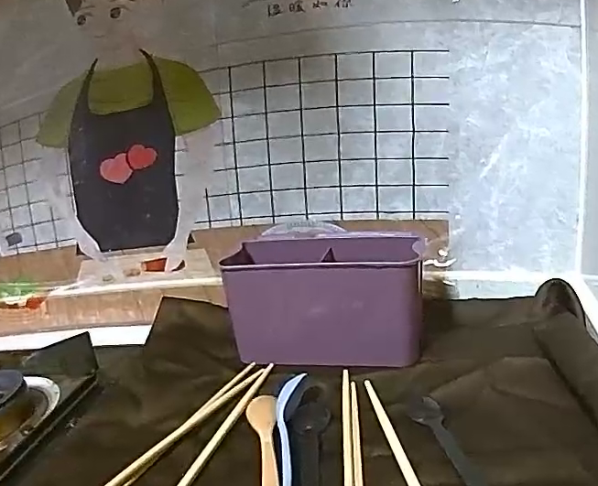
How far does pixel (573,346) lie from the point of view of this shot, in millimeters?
422 millimeters

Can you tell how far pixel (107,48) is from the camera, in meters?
0.673 meters

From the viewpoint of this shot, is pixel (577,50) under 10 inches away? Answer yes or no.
No

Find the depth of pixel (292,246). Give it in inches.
23.1 inches

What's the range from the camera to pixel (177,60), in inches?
25.8 inches

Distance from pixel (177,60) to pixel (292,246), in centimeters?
28.0 centimeters

